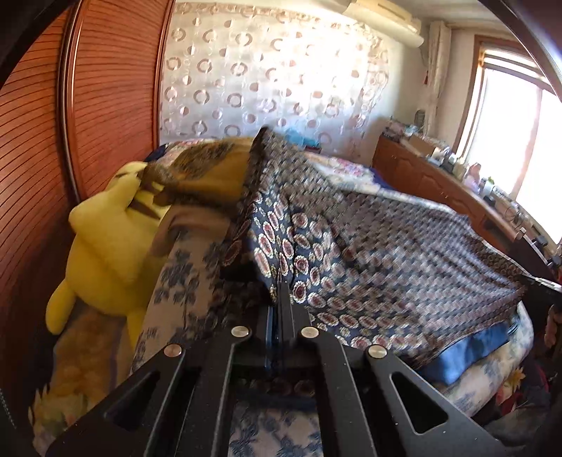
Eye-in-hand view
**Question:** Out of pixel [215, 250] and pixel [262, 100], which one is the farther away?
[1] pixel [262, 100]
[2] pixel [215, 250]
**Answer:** 1

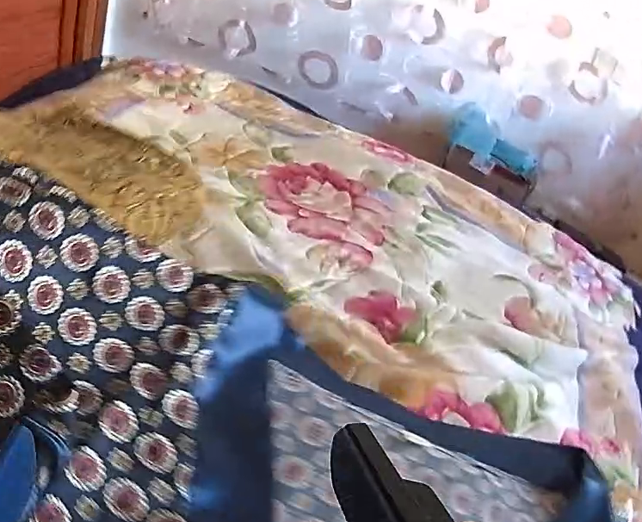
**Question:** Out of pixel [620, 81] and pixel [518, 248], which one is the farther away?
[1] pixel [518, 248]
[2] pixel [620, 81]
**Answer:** 2

